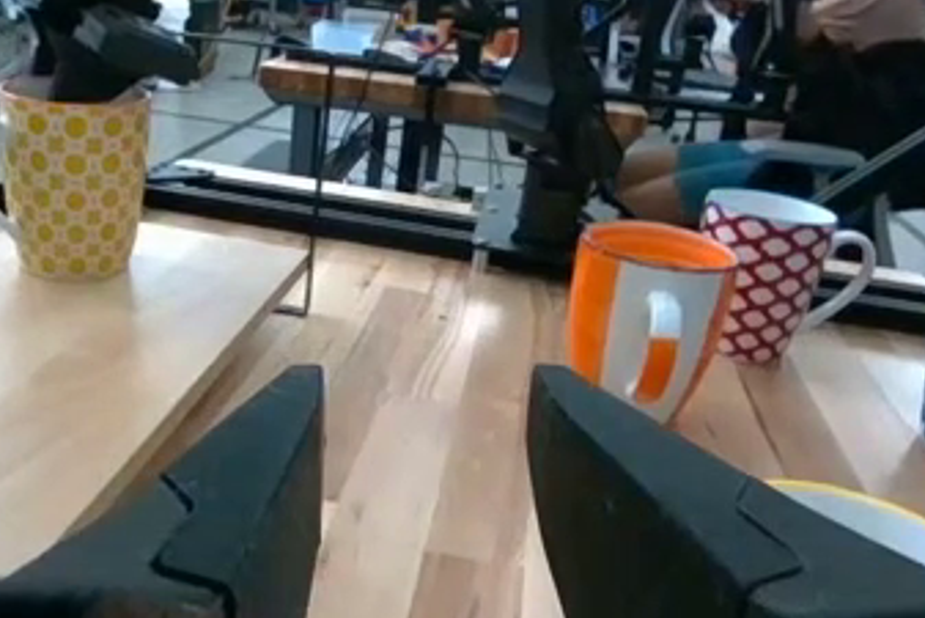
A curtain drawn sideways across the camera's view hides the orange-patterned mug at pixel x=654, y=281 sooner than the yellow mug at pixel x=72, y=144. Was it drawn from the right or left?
right
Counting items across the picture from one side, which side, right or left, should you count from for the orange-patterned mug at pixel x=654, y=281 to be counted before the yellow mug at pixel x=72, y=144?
right
